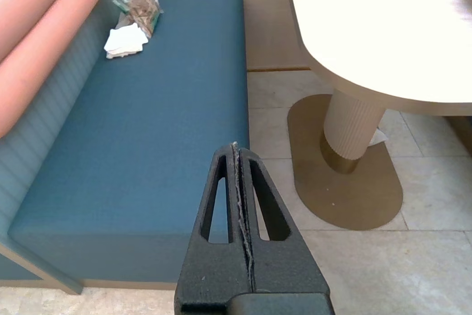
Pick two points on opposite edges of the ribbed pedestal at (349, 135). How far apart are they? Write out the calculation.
Real span ~ 16.3 cm
Endpoints: (323, 125), (368, 143)
Apparent span = sqrt((368 - 323)**2 + (143 - 125)**2) = 48 px
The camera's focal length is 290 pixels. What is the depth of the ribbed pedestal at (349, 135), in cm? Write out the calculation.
Distance = focal length * real span / apparent span = 290 * 16.3 / 48 = 98.5 cm
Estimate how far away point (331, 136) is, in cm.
105.1
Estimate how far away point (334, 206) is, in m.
1.018
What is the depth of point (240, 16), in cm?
106.0
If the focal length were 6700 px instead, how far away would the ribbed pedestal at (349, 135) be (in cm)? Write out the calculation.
Distance = focal length * real span / apparent span = 6700 * 16.3 / 48 = 2275.2 cm
